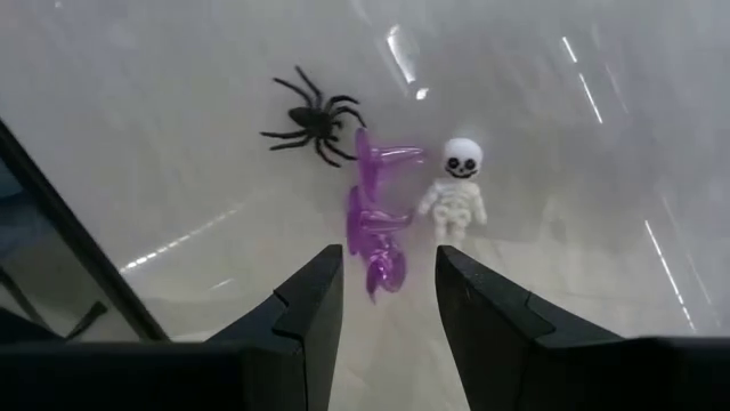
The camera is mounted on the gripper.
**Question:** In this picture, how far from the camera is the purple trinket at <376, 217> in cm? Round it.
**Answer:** 13 centimetres

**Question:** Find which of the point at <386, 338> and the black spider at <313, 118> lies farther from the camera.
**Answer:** the point at <386, 338>

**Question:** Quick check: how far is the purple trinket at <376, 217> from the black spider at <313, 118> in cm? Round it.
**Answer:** 4 centimetres

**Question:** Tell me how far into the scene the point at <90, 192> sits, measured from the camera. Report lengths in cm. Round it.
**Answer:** 16 centimetres

